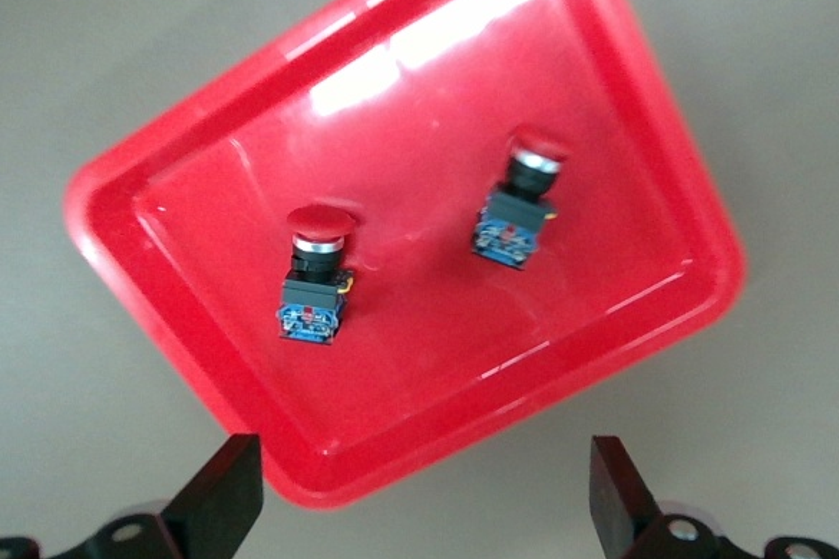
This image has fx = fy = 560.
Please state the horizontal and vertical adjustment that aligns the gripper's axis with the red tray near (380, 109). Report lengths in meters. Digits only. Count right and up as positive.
(-0.038, 0.122)
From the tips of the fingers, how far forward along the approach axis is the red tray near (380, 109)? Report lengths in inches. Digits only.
6.8
